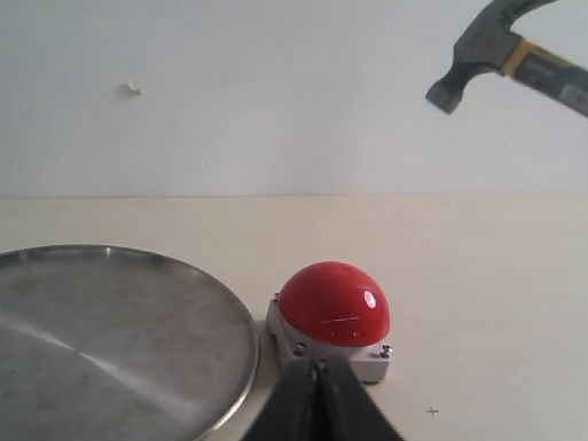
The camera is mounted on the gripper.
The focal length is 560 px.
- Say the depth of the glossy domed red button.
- 0.438 m
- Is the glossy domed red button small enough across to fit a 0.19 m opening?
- Yes
